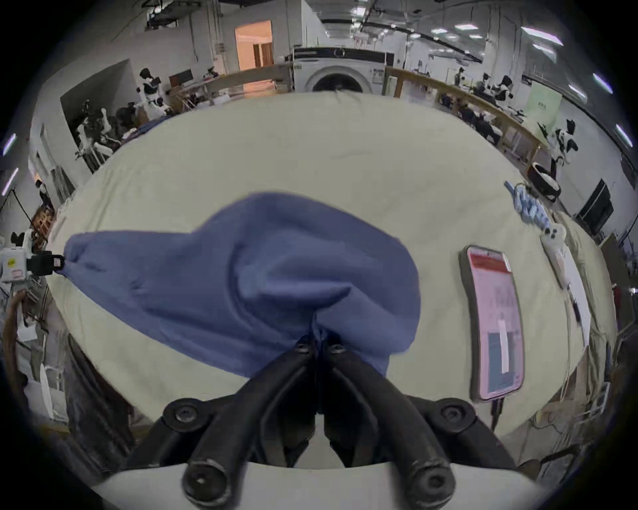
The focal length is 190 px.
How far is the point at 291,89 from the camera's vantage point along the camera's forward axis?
115.4 centimetres

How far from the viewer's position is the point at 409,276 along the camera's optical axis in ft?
0.52

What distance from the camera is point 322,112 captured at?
41.1cm

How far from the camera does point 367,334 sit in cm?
14.7

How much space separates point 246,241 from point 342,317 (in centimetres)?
13.3

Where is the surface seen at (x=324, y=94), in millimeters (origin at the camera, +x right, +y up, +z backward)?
(22, 670, -601)

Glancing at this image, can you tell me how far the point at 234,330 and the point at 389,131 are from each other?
1.504 ft

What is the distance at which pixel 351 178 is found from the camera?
23.6cm

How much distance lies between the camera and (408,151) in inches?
11.45

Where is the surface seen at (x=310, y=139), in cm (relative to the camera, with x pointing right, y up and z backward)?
(-1.5, 21.0, -30.4)

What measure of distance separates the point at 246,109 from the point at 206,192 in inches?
19.96

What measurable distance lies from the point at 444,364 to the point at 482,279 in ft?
0.32

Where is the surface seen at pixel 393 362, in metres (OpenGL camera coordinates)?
(0.058, -0.083, -0.124)

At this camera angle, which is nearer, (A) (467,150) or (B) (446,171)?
(B) (446,171)

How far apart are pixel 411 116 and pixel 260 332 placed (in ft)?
2.24

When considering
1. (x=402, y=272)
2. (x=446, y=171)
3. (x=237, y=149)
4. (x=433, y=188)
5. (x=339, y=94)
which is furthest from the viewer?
(x=339, y=94)

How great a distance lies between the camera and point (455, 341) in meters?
0.13

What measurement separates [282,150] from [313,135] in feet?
0.26

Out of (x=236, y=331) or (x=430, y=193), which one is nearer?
(x=236, y=331)

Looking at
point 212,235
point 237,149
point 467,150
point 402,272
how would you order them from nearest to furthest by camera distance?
point 402,272 < point 212,235 < point 237,149 < point 467,150

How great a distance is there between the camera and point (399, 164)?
0.26 m

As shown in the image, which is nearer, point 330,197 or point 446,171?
point 330,197

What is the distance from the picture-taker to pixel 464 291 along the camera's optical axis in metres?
0.15
